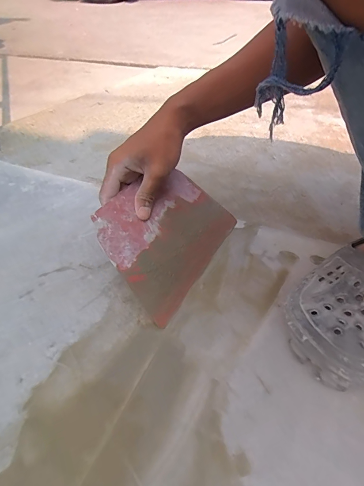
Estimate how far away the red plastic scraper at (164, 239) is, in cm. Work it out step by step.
Edge pixels: (231, 214), (147, 314)
Actual size ≈ 17.0 cm
Apparent size = √((231 − 147)² + (314 − 214)²) = 131 px
Focal length ≈ 310 px
Depth = focal length × actual size ÷ apparent size = 310 × 17.0 ÷ 131 = 40.2 cm
